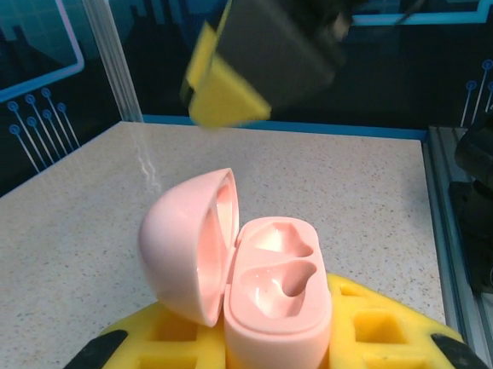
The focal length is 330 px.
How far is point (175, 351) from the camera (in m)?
0.057
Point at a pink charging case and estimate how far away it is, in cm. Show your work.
Location: (266, 270)
Edge pixels: (169, 191), (324, 359)
Apparent size = √((324 − 169)² + (359 − 191)²) = 229 px
Actual size ≈ 4.3 cm
Depth = focal length × actual size ÷ apparent size = 330 × 4.3 ÷ 229 = 6.2 cm
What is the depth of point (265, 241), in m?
0.083
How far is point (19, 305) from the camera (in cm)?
38.1
